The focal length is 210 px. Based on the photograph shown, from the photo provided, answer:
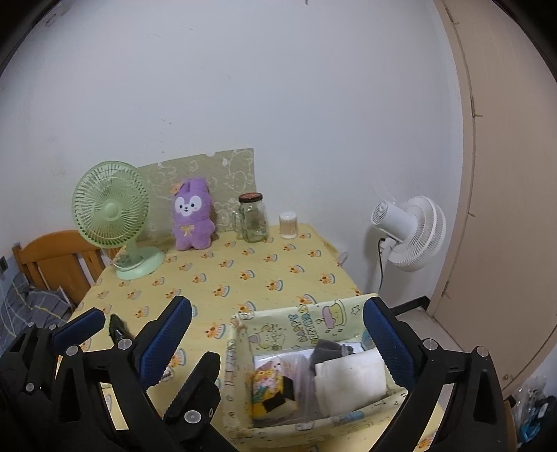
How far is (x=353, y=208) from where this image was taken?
2.617 feet

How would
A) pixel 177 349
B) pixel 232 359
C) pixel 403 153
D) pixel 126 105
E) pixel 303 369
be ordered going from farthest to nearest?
pixel 403 153, pixel 126 105, pixel 177 349, pixel 303 369, pixel 232 359

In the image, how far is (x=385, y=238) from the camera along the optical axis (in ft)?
2.329

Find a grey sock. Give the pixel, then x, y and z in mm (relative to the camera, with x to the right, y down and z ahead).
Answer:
[327, 347], at (66, 144, 250)

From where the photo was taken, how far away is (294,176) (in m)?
0.712

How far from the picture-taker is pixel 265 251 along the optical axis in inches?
23.61

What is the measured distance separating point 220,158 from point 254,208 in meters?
0.211

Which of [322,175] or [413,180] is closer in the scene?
[322,175]

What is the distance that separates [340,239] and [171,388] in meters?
0.770

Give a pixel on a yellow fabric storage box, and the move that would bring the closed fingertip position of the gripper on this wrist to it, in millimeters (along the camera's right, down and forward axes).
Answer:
(299,327), offset (28, 79, 132)

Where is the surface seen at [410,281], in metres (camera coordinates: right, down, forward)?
(0.769, 0.246, 1.045)

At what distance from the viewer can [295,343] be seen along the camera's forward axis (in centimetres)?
27.2

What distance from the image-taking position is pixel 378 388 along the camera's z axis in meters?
0.183

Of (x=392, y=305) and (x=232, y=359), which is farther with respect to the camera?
(x=392, y=305)

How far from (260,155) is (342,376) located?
2.120ft

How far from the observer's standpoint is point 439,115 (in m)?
0.671

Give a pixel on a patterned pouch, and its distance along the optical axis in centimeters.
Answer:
(272, 386), 20.3 centimeters

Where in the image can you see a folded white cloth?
(352, 379)

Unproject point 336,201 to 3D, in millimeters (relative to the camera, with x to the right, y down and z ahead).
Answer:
(222, -138, 775)

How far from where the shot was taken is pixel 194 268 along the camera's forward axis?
536 millimetres

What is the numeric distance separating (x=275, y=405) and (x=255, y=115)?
719mm
